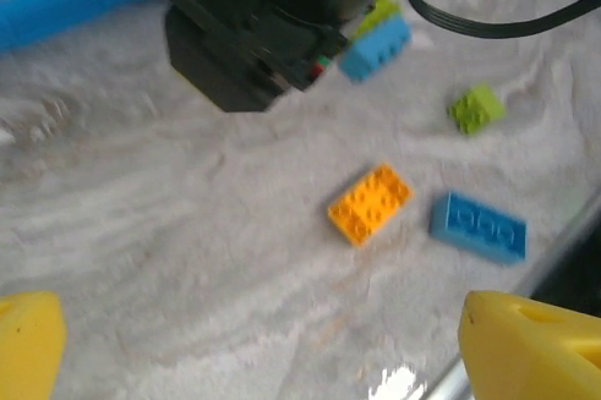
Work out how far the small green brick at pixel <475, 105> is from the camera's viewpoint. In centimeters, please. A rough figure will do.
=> It's about 39 cm away.
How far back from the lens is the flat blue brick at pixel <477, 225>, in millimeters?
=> 340 mm.
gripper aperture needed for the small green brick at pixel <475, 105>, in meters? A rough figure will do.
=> Best guess: 0.04 m.
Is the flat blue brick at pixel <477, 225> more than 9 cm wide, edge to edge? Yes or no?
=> No.
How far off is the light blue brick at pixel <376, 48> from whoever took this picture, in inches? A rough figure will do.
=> 15 in or so.
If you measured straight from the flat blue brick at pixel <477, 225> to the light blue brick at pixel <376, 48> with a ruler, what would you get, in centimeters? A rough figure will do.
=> They're about 15 cm apart.
